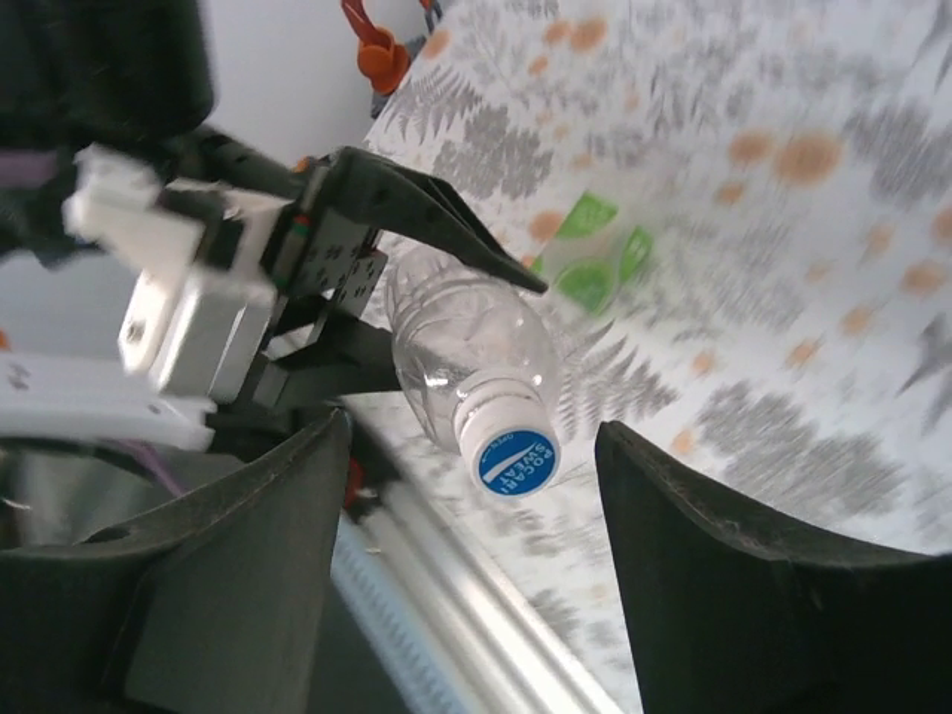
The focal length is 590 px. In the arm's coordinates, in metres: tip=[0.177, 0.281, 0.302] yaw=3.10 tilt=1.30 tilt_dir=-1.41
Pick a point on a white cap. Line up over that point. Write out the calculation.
White cap: pixel (507, 438)
Spot straight below the gripper: (539, 453)
Gap right in the picture ≈ -0.006 m
Gap up in the picture ≈ 0.004 m
Picture right, in the arm's axes = (cos(yaw), sin(yaw)) = (cos(3.10), sin(3.10)) = (-0.999, 0.042)
Picture up, in the arm's axes = (-sin(yaw), cos(yaw)) = (-0.042, -0.999)
Move = gap right × picture right + gap up × picture up = -0.006 × (-0.999, 0.042) + 0.004 × (-0.042, -0.999) = (0.006, -0.004) m
Goal = tip + move = (0.177, 0.281) + (0.006, -0.004) = (0.183, 0.277) m
Distance to move = √(0.006² + (-0.004)²) = 0.007 m
Lined up to begin with (within 0.02 m)? 0.007 < 0.02, so yes
